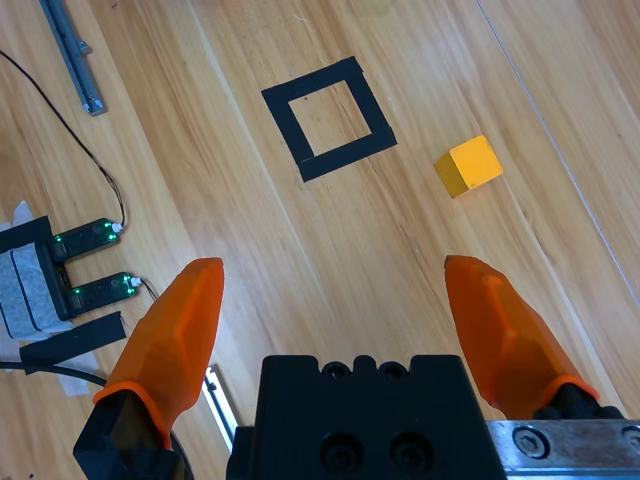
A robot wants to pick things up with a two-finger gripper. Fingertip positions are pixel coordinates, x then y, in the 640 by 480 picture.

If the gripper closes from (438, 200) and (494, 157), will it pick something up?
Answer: Yes

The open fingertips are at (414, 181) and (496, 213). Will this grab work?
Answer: No

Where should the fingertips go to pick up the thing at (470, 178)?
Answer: [[421, 153], [503, 178]]

